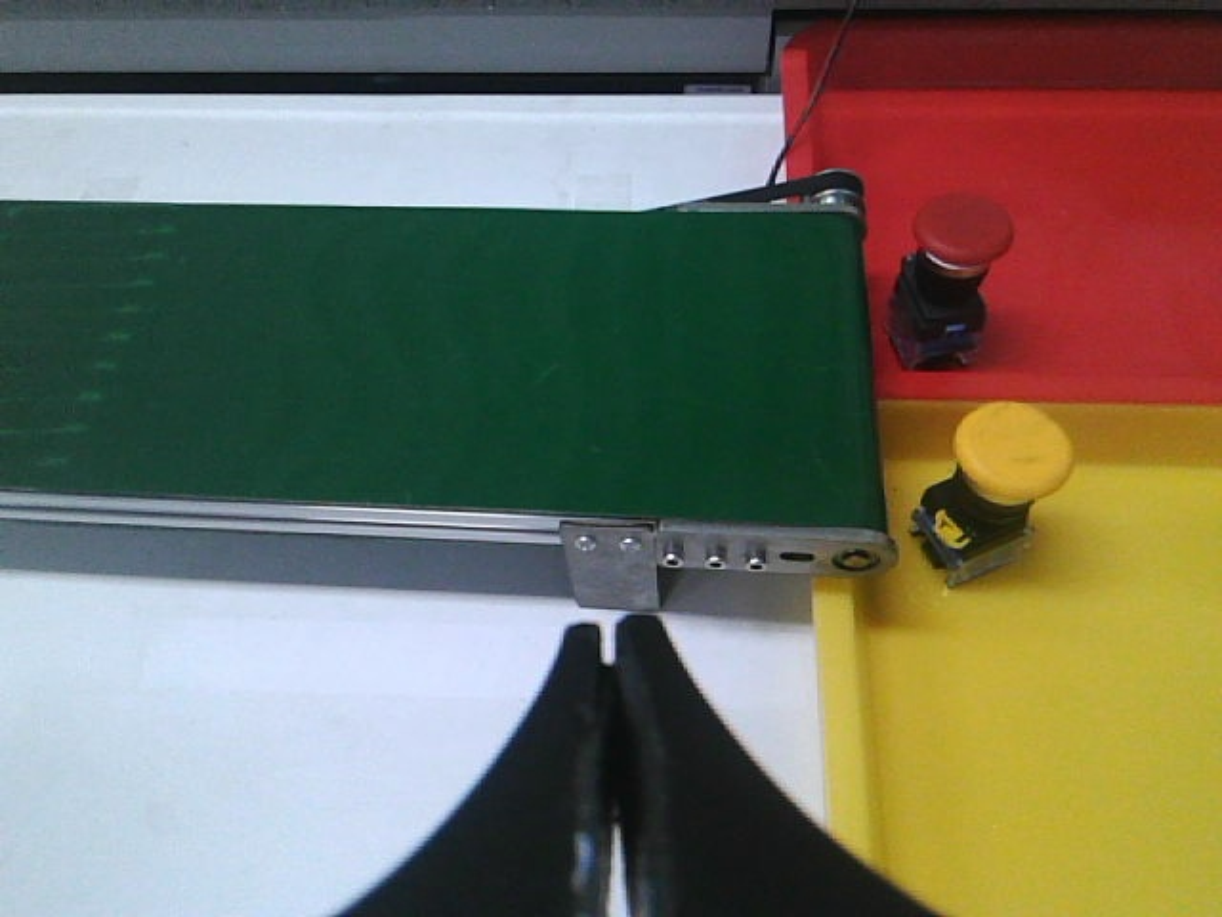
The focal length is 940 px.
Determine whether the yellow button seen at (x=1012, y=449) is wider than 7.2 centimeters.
No

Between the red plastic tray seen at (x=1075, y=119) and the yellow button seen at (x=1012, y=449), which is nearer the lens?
The yellow button

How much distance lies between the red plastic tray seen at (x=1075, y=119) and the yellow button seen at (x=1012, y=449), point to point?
29.3 centimeters

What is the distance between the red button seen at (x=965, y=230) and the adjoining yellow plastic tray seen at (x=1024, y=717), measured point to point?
18.6 centimeters

